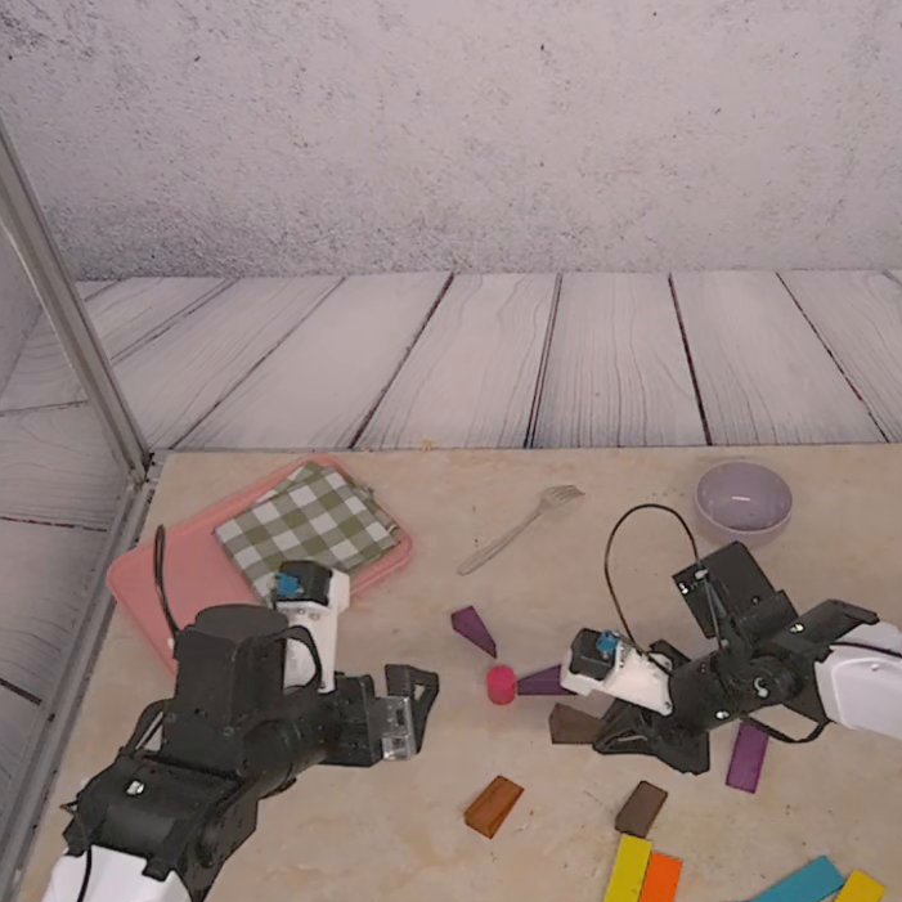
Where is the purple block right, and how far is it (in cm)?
(746, 767), 94.9 cm
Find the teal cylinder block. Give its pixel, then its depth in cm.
(821, 878), 88.6 cm
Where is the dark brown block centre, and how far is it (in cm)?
(644, 802), 92.9 cm
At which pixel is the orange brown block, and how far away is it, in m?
(489, 813), 0.911 m
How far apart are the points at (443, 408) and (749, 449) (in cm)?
39.6
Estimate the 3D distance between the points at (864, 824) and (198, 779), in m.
0.63
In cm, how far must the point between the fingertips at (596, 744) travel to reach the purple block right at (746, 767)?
18.0
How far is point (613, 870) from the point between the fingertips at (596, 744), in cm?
12.1
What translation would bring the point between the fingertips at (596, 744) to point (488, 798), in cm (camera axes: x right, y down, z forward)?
-9.9, 6.5, 6.2
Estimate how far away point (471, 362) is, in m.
1.17
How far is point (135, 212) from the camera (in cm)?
101.9
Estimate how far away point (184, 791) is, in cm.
53.7
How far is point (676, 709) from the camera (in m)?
0.78
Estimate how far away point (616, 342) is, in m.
1.15
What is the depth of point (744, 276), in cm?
108.6
